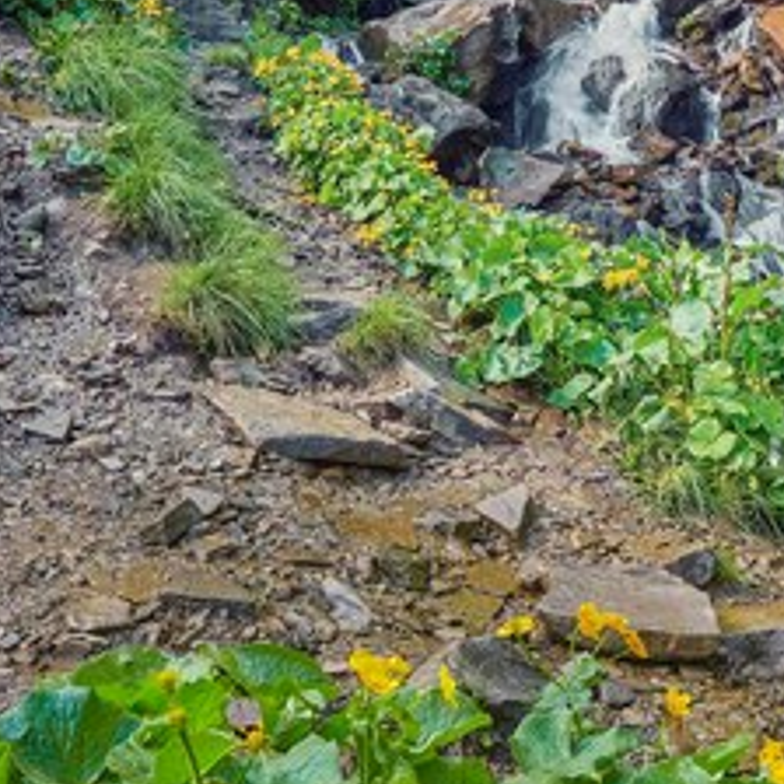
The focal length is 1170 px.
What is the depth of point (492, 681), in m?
2.51
